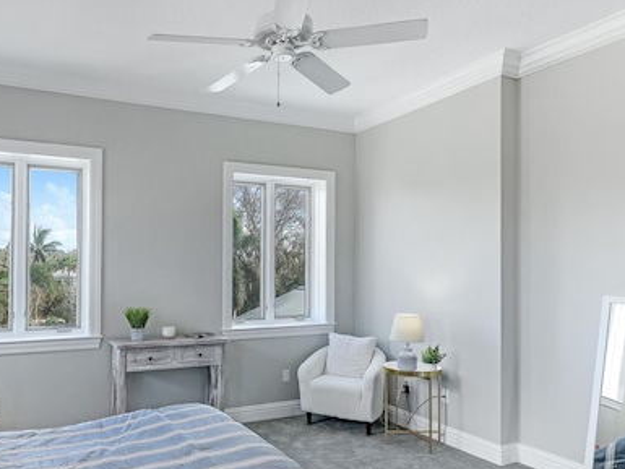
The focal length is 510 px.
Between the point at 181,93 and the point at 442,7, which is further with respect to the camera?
the point at 181,93

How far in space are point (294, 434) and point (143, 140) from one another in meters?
2.82

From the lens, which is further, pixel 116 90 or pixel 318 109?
pixel 318 109

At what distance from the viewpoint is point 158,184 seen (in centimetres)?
427

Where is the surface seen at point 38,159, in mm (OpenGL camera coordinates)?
(-2220, 610, -3864)

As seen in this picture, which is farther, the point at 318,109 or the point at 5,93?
the point at 318,109

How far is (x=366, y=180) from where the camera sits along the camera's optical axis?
5310 millimetres

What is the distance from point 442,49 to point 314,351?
2.83 meters

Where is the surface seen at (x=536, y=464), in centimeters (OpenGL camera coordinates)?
(157, -165, -376)

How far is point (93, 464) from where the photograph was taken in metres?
1.90

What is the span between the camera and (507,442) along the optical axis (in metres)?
3.85

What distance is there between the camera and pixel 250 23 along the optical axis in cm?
322

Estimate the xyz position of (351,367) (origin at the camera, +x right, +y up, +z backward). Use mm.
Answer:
(331, -1201, -4558)

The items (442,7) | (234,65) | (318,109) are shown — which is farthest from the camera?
(318,109)

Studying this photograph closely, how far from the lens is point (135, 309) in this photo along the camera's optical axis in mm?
3983

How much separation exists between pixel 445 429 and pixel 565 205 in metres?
1.94

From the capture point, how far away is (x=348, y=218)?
536cm

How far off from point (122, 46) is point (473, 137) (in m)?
2.70

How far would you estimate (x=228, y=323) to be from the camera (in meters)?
4.54

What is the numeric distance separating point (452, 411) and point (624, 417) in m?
1.24

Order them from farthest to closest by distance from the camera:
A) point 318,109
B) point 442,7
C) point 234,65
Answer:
point 318,109 → point 234,65 → point 442,7

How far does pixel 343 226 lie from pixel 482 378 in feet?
6.64

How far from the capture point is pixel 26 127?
3.72 meters
